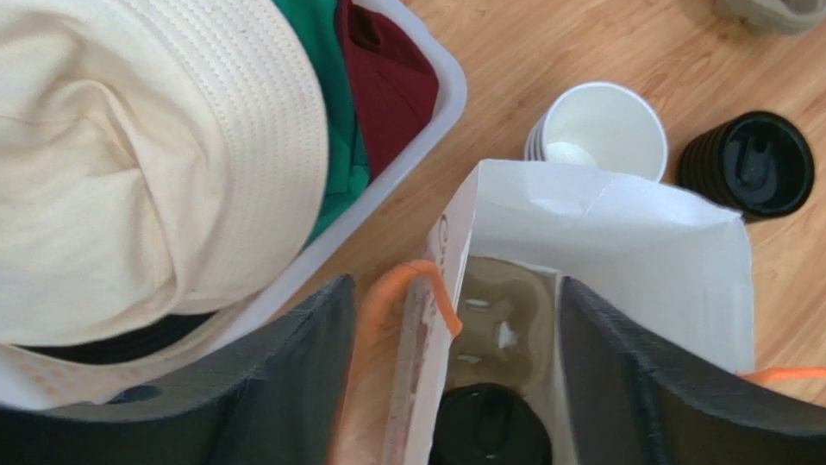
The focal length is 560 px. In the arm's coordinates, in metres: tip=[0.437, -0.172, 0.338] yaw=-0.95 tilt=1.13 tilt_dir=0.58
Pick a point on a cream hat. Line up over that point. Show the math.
Cream hat: at (115, 125)
Where the gripper would land: (420, 342)
Gap right in the picture: about -0.163 m
Gap up in the picture: about 0.097 m
Picture right, in the arm's axes = (cos(yaw), sin(yaw)) = (cos(-0.95), sin(-0.95)) = (0.582, -0.813)
Picture up, in the arm's axes = (-sin(yaw), cos(yaw)) = (0.813, 0.582)
Move = gap right * picture right + gap up * picture up = -0.163 * (0.582, -0.813) + 0.097 * (0.813, 0.582) = (-0.016, 0.189) m
Goal = tip + move = (0.437, -0.172) + (-0.016, 0.189) = (0.421, 0.017) m
Distance to move = sqrt((-0.016)^2 + 0.189^2) = 0.190 m
Lined up before the move (within 0.02 m)? 0.190 >= 0.02, so no
